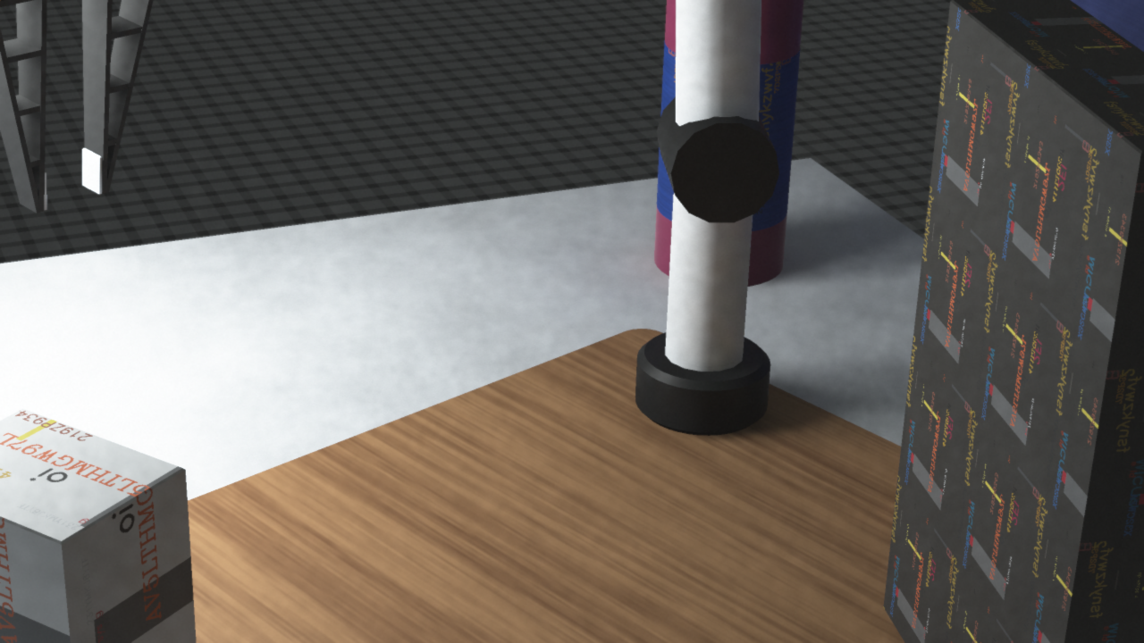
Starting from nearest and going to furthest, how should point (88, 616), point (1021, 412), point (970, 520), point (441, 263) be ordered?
point (88, 616) → point (1021, 412) → point (970, 520) → point (441, 263)

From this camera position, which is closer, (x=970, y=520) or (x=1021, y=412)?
(x=1021, y=412)

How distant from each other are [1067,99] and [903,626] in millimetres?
319

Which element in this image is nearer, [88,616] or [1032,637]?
[88,616]

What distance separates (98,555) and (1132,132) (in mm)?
412

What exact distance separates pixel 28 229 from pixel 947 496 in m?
2.718

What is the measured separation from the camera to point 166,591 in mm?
818

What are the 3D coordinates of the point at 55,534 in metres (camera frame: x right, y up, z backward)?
(-0.190, -0.078, -0.761)

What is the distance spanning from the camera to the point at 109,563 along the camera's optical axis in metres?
0.783

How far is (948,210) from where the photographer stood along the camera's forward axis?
912mm

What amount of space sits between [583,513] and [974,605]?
0.853ft

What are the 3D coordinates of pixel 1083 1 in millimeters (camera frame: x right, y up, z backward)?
(401, 251, -1621)

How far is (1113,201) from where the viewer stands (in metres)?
0.755

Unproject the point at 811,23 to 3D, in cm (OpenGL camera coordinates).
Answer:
(53.0, 65.8, -456.9)

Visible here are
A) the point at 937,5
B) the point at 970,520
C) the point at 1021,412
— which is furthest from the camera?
the point at 937,5

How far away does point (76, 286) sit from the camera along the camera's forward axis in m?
1.347

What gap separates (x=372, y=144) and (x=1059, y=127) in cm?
308.7

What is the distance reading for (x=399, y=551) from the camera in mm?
1065

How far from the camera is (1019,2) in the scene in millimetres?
893

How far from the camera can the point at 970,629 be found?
3.011ft

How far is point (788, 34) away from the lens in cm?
131.1

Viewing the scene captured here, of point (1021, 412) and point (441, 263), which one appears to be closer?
point (1021, 412)

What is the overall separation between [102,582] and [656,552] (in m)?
0.365
